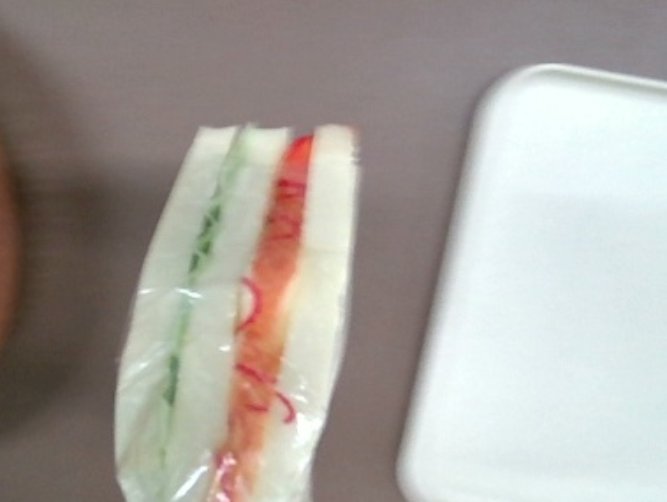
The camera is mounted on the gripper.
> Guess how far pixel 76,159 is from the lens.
I'd estimate 15.4 inches.
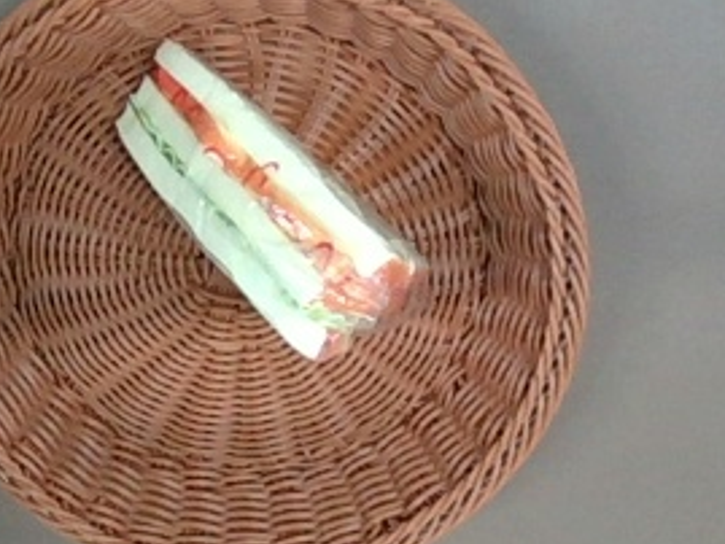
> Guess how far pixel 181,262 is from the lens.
I'd estimate 18.6 inches.
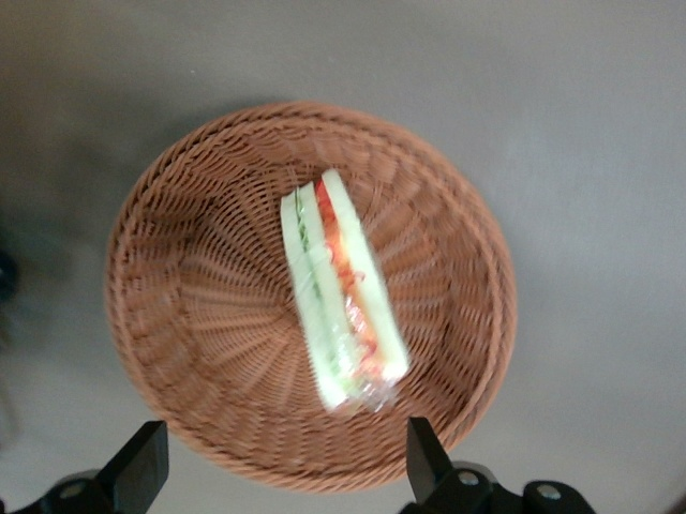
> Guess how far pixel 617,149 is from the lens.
I'd estimate 11.5 inches.
